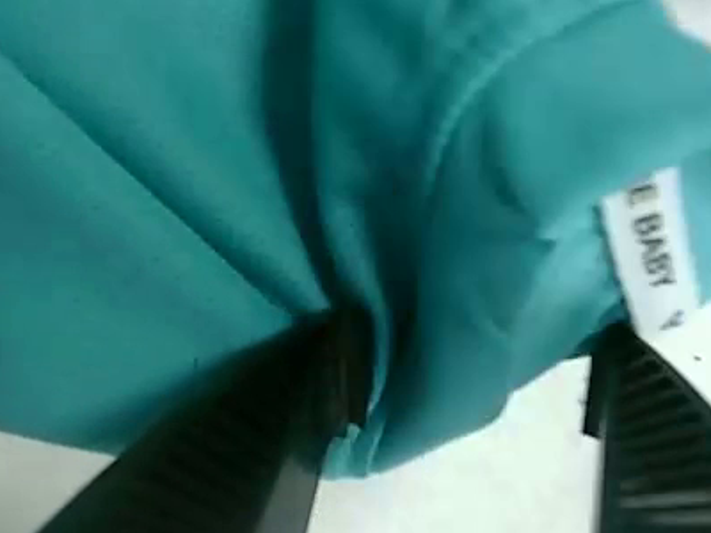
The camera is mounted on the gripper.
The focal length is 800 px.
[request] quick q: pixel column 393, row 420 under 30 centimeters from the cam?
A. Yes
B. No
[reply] A
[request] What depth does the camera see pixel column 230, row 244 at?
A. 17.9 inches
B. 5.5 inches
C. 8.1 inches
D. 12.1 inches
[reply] B
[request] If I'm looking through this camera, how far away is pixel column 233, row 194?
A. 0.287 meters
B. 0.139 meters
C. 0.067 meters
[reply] B
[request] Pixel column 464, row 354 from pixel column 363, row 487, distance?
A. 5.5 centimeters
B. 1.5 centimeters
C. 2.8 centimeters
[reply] A
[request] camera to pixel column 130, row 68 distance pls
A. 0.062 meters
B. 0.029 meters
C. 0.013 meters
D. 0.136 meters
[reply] D
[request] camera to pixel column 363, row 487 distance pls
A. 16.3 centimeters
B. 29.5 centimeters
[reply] A
